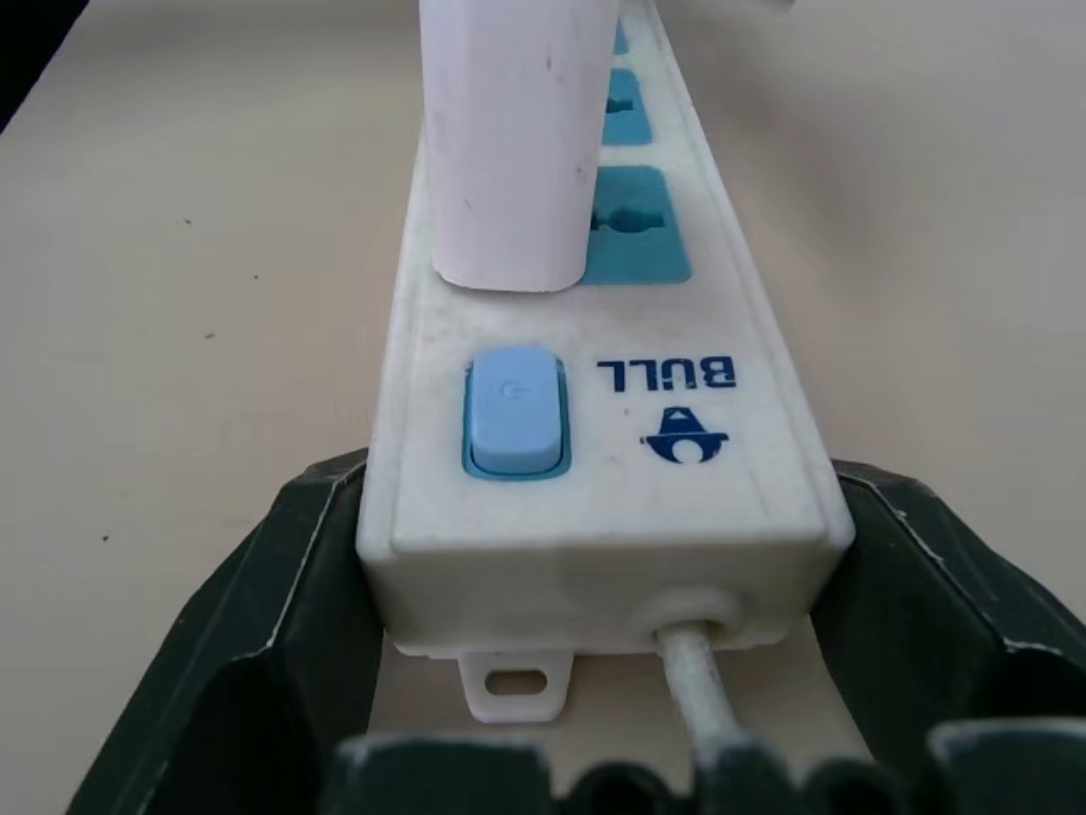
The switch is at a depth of 0.08 m.
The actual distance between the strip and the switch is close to 0.02 m.
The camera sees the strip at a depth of 0.08 m.
